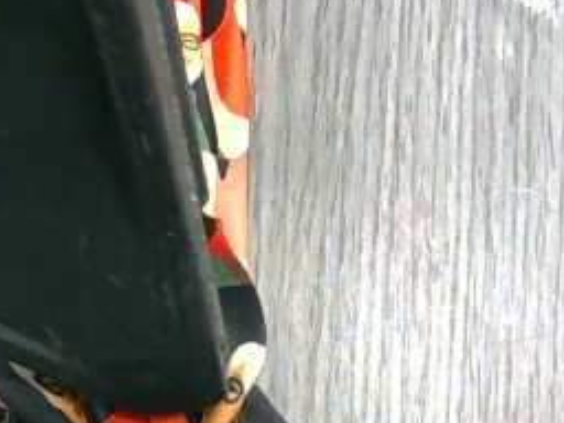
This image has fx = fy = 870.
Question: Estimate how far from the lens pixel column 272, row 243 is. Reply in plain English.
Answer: Estimated at 6.1 inches.

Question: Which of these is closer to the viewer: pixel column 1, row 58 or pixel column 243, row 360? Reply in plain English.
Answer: Pixel column 1, row 58, I think.

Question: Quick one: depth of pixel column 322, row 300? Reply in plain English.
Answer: 6.1 inches from the camera.

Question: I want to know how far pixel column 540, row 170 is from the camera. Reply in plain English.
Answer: Depth: 6.4 inches.

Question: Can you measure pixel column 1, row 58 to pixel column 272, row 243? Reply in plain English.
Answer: Just about 3.5 inches.

